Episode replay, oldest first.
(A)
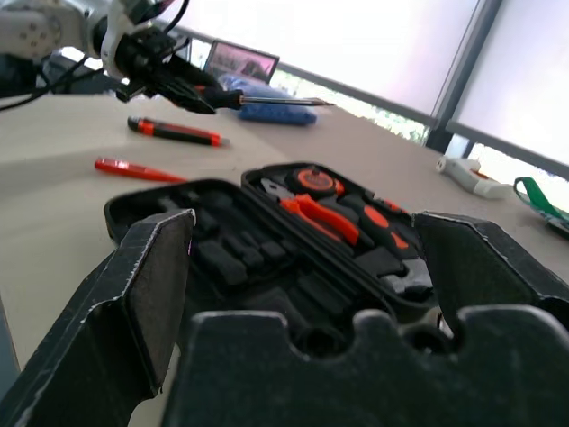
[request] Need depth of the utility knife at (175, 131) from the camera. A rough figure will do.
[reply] 518 millimetres
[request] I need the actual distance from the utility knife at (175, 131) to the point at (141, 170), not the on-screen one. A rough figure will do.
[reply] 138 millimetres
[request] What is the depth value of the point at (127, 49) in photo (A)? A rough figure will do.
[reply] 348 millimetres
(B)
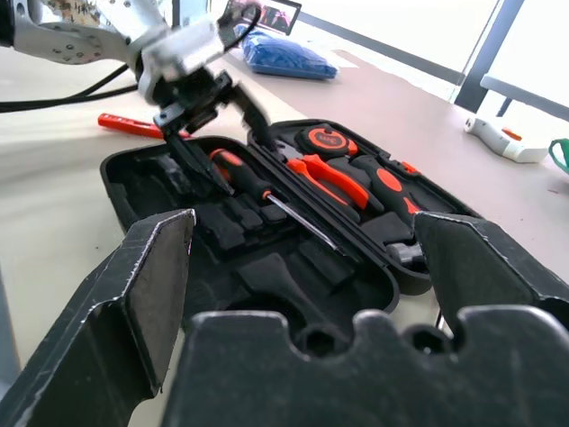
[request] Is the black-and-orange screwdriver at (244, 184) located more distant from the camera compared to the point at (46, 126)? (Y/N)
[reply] N
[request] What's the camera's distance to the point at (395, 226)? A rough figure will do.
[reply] 312 millimetres
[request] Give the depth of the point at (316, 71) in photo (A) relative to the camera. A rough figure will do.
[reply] 1059 millimetres
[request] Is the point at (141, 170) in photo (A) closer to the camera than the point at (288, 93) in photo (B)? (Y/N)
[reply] Y
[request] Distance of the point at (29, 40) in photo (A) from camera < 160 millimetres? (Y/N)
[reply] N
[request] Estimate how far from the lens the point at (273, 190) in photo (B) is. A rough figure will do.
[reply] 323 millimetres
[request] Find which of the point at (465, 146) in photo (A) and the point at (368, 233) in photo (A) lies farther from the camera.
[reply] the point at (465, 146) in photo (A)
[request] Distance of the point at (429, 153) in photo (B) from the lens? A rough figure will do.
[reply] 524 millimetres
